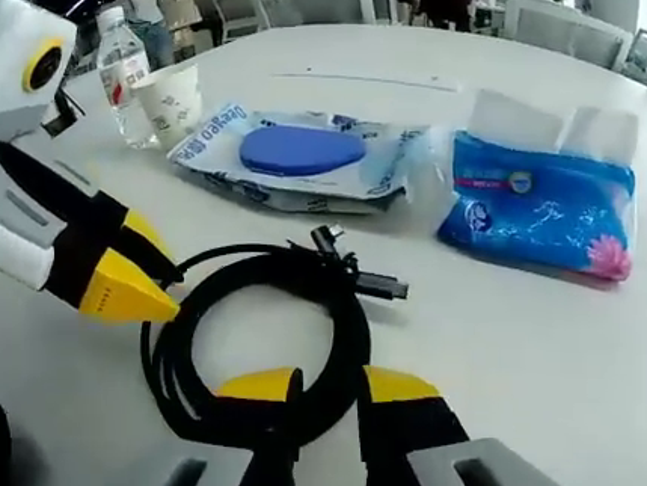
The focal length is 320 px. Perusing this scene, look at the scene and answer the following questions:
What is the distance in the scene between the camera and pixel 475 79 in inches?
15.99

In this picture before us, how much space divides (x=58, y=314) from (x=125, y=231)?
0.372ft

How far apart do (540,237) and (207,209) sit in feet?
0.77

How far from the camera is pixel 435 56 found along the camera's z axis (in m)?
0.51

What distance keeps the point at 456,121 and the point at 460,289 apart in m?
0.22

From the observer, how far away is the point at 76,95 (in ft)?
4.55

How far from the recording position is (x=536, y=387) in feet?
0.39

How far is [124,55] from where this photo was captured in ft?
0.84

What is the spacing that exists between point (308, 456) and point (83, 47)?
5999 mm

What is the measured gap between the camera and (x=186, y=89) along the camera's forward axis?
274 mm

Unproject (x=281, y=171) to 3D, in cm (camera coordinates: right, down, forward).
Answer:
(-3.2, -5.4, 23.8)

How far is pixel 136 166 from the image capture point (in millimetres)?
306

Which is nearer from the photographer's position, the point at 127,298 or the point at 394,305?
the point at 127,298

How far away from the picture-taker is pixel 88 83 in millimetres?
1426

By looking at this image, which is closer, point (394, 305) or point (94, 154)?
point (394, 305)

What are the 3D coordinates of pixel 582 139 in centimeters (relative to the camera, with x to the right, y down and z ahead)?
(16.0, -6.1, 14.0)

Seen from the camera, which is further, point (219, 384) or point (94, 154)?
point (94, 154)

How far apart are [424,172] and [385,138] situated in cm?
8.4

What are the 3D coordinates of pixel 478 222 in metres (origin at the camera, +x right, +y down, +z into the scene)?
(0.092, -0.011, 0.173)

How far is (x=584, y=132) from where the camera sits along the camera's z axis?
0.14 m

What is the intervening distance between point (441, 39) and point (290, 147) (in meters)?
0.66

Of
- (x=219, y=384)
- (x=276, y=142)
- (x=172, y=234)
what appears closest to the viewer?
(x=219, y=384)

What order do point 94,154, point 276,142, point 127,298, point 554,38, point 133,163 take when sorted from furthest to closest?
point 554,38
point 94,154
point 133,163
point 276,142
point 127,298
